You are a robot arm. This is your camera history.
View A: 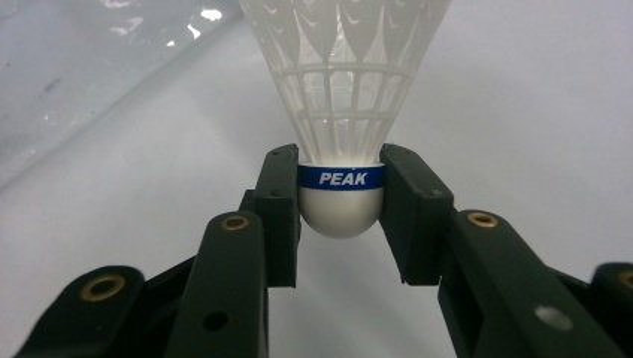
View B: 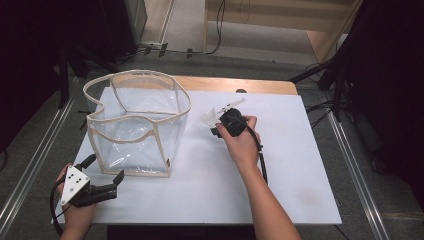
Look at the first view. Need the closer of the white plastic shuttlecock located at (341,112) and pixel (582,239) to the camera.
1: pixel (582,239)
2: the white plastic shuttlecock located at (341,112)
2
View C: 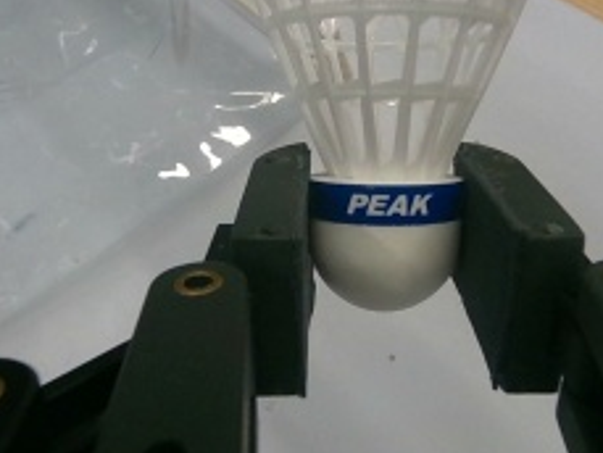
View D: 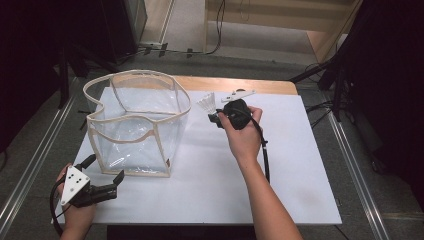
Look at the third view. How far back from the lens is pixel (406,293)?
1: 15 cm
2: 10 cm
2
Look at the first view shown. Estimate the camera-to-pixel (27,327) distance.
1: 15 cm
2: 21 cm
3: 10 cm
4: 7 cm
1
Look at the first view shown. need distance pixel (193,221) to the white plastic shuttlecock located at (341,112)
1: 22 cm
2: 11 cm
2
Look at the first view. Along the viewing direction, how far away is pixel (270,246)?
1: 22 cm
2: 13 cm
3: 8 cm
3
